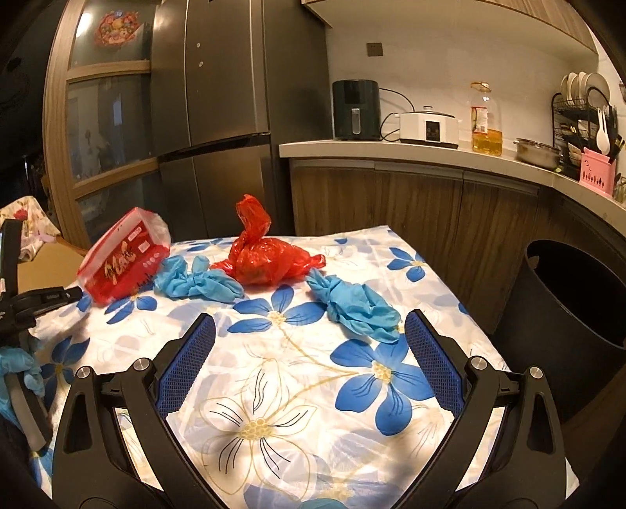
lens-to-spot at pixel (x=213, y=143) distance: 0.785 m
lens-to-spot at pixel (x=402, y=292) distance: 0.285 m
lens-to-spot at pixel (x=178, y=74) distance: 0.695 m
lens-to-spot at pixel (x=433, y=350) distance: 0.079 m
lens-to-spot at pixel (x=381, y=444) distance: 0.114 m
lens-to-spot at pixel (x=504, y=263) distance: 0.626 m
